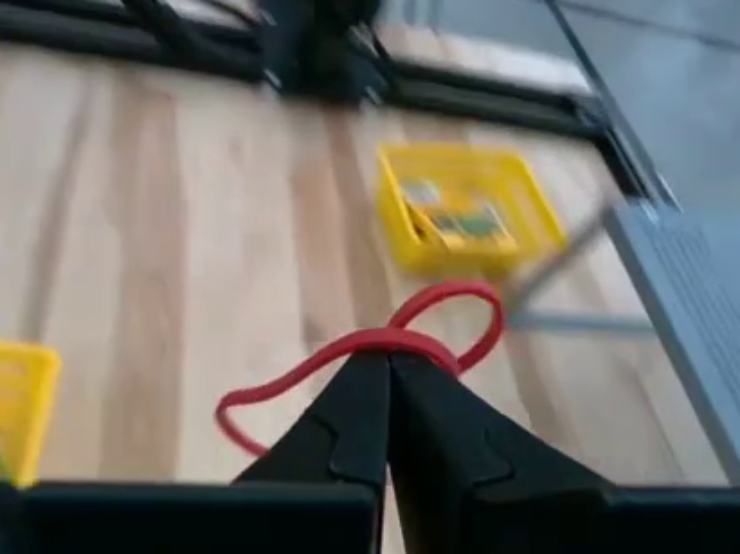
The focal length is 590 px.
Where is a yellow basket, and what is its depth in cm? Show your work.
Location: (454, 164)
Edges: (379, 208), (551, 208)
Size in the image = 551 − 379 = 172 px
Physical size ≈ 15.8 cm
Distance from the camera = focal length × physical size ÷ size in the image = 590 × 15.8 ÷ 172 = 54.2 cm
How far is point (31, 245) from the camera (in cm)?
41.7
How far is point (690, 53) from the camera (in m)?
3.209
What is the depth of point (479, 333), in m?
0.491
